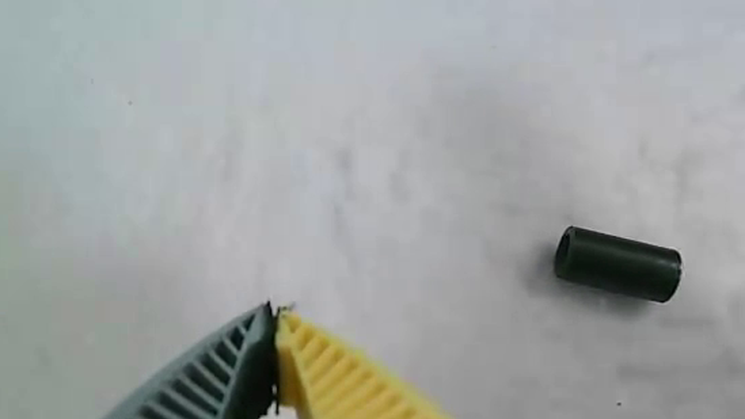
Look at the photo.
Does the black sleeve measure less than 2 inches from side to side?
Yes.

If I'm looking through this camera, how far away is the black sleeve? (in inches) No need to be exact.
8 inches.

